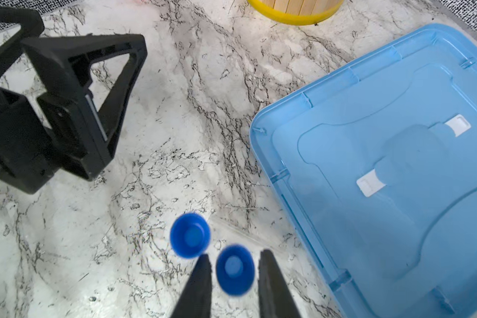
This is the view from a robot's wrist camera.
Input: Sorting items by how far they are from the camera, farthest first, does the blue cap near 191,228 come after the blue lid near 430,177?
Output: yes
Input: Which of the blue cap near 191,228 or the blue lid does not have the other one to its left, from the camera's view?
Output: the blue cap
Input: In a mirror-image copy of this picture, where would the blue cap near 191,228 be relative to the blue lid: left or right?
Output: right
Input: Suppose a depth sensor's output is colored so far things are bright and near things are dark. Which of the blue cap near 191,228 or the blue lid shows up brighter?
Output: the blue lid
